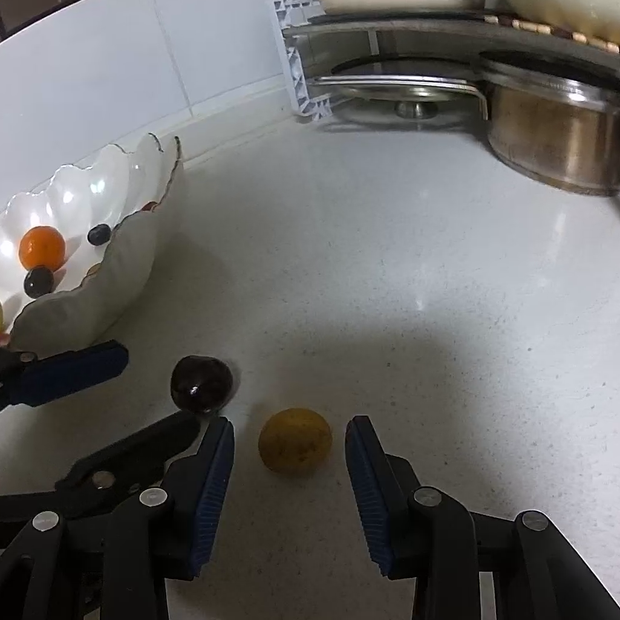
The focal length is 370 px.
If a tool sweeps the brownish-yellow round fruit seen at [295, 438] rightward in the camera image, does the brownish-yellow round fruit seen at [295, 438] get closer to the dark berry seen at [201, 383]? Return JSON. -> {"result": "no"}
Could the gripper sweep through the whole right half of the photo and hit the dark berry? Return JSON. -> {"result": "no"}
